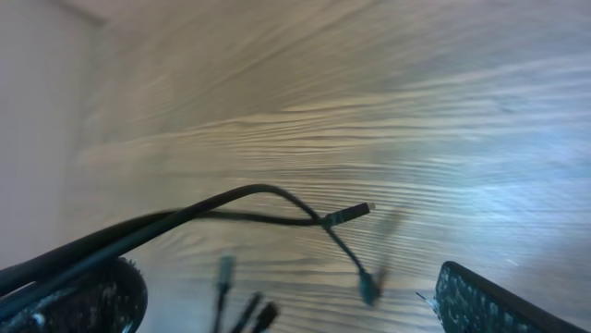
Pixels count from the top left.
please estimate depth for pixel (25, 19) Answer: 30.4 in
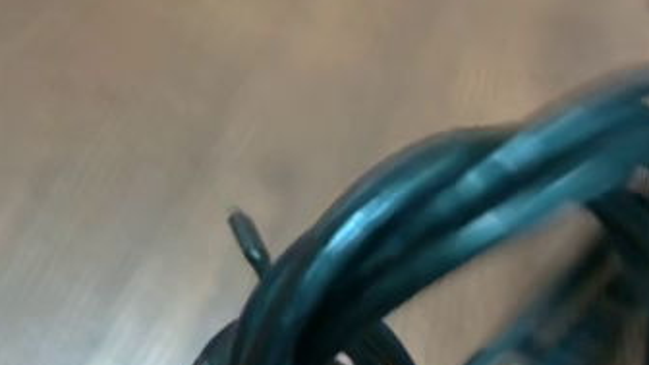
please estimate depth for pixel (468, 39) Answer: 25.9 in
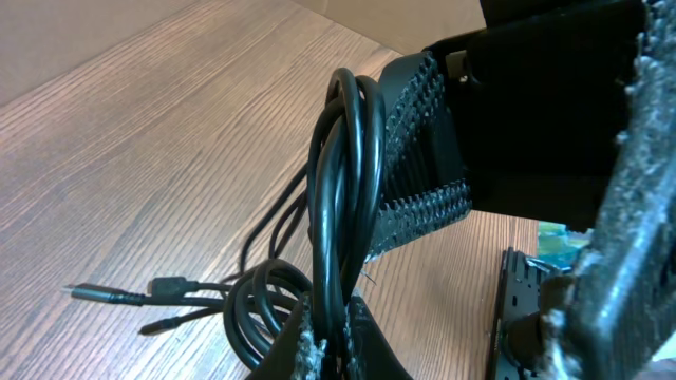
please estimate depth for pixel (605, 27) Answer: 3.4 in
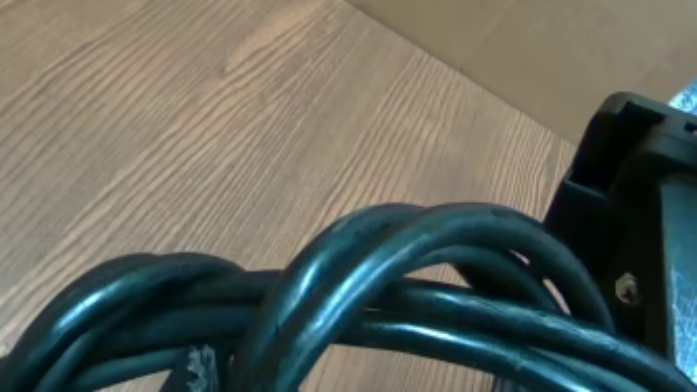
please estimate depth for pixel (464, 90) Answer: 35.0 in
